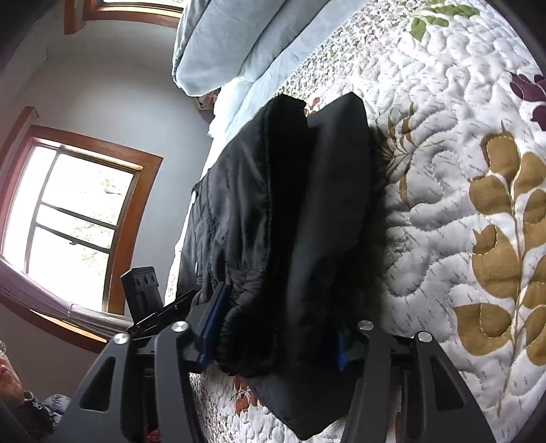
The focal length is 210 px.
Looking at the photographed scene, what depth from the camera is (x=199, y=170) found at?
1.73 m

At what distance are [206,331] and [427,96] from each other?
178 millimetres

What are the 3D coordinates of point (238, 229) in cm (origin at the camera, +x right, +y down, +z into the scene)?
(-1.9, -0.2, 11.5)

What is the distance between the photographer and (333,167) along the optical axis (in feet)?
0.32

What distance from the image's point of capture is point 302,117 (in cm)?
10.6

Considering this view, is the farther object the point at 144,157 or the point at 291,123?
the point at 144,157

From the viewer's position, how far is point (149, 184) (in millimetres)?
1487

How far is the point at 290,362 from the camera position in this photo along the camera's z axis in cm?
8.7

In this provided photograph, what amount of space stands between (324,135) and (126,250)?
5.691 ft

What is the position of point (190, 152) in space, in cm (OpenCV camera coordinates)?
(-73.9, -71.9, 169.3)

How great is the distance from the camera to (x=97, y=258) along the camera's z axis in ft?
4.19

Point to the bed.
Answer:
(460, 187)

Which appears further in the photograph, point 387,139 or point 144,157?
point 144,157

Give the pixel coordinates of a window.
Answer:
(68, 218)

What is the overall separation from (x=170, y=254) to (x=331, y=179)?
5.574 ft

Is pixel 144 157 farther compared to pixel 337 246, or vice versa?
pixel 144 157

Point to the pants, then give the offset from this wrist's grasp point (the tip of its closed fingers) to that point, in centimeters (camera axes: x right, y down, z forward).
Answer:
(293, 222), offset (0.9, -4.1, -2.7)

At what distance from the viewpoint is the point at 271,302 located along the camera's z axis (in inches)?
3.92

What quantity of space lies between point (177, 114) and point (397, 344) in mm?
2173

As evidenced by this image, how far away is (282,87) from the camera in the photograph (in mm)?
400
